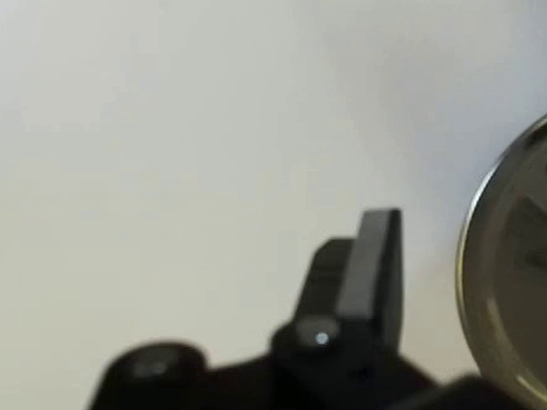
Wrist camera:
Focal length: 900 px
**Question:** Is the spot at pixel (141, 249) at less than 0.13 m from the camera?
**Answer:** No

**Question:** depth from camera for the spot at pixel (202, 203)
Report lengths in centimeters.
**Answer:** 27.6

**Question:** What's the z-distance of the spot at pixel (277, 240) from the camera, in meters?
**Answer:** 0.272

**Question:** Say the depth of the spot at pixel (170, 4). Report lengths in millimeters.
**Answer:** 259

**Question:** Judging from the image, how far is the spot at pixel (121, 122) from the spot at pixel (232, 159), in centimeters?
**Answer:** 3.4

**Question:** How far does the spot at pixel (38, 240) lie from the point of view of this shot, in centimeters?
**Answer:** 29.7

